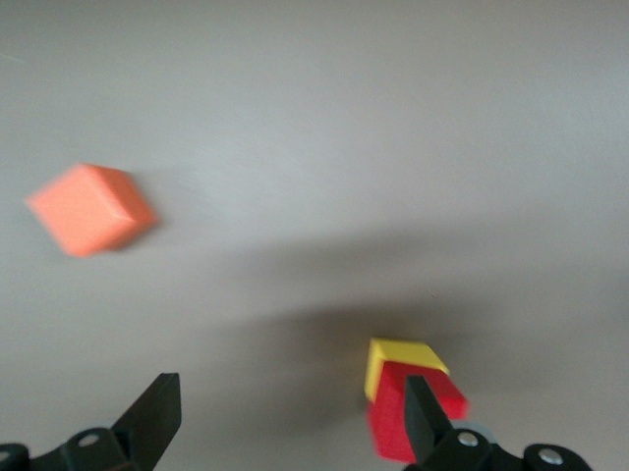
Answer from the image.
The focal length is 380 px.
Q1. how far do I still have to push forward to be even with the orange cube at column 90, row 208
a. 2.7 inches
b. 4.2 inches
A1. b

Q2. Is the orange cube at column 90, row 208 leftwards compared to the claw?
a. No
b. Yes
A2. b

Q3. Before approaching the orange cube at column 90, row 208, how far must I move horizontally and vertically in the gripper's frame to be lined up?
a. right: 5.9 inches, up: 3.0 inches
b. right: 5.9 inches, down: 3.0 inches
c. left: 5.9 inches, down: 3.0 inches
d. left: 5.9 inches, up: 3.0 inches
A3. d

